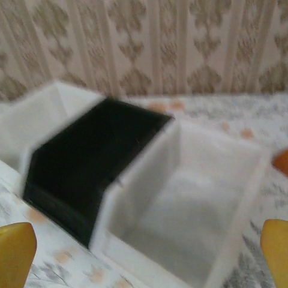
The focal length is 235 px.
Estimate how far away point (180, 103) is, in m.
0.470
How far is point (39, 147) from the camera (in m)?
0.285
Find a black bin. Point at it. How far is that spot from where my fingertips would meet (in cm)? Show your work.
Where the fingertips would meet: pixel (148, 233), depth: about 9.3 cm
Black bin: pixel (90, 162), depth: about 36.1 cm
Ahead = object depth - fingertip depth = 36.1 - 9.3 = 26.8 cm
Right of the fingertips: about -8.6 cm
Down from the fingertips: about -0.6 cm
Straight-line distance = sqrt(ahead^2 + right^2 + down^2) = sqrt(26.8^2 + (-8.6)^2 + (-0.6)^2) = 28.2 cm
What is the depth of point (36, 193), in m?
0.276
